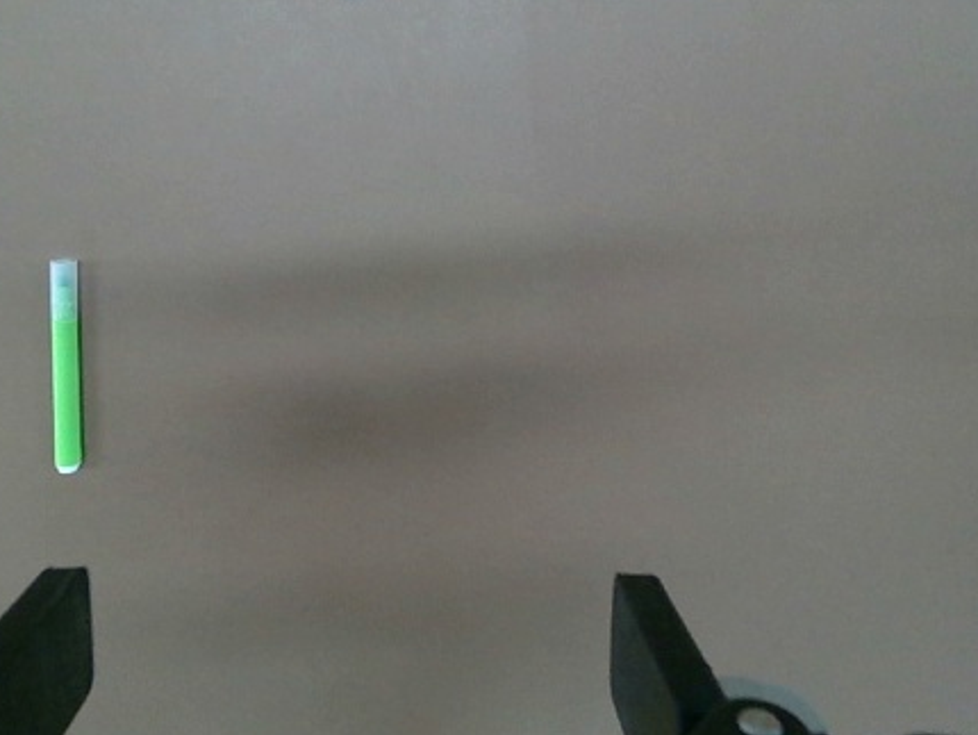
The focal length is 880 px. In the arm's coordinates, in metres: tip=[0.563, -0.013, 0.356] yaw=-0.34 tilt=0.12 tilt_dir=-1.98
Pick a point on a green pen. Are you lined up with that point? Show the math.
Green pen: pixel (62, 269)
Spot straight below the gripper: (397, 234)
Error right in the image: about -0.198 m
Error up in the image: about -0.017 m
Image right, in the arm's axes = (cos(yaw), sin(yaw)) = (cos(-0.34), sin(-0.34)) = (0.943, -0.333)
Image up, in the arm's axes = (-sin(yaw), cos(yaw)) = (0.333, 0.943)
Move = error right * image right + error up * image up = -0.198 * (0.943, -0.333) + (-0.017) * (0.333, 0.943) = (-0.192, 0.050) m
Target = tip + move = (0.563, -0.013) + (-0.192, 0.050) = (0.371, 0.037) m
Length of the move = sqrt((-0.192)^2 + 0.050^2) = 0.198 m
Lined up (within 0.02 m)? 0.198 >= 0.02, so no
